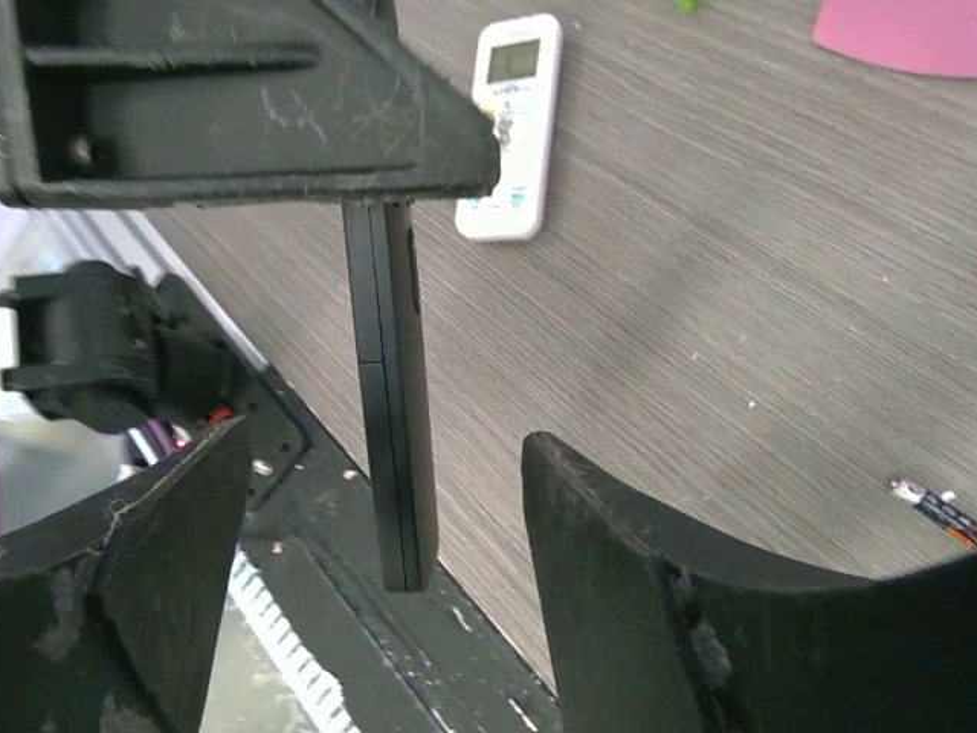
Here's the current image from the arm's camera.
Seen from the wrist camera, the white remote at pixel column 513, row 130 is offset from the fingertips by 6.8cm to the right.
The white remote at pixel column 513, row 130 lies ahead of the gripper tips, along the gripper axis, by 25.8cm.
